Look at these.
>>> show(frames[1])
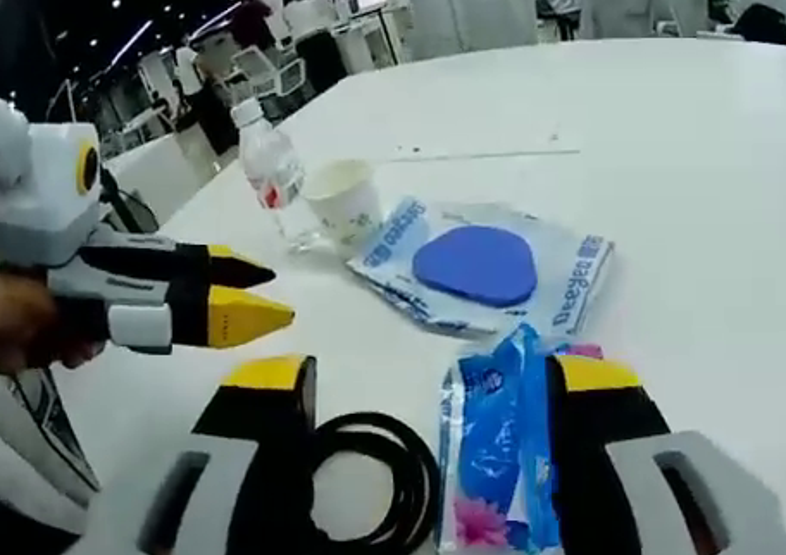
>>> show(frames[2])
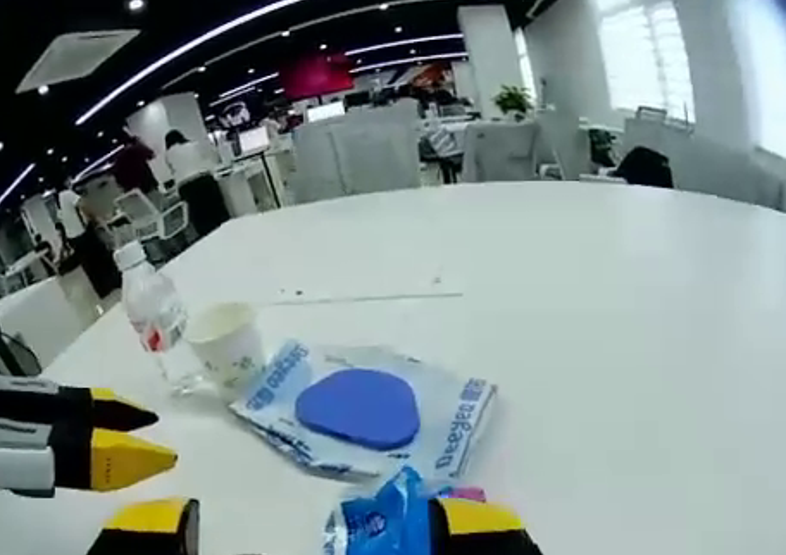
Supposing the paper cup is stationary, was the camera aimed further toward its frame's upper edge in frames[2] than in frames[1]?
yes
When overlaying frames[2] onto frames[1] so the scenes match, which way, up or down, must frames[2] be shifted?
up
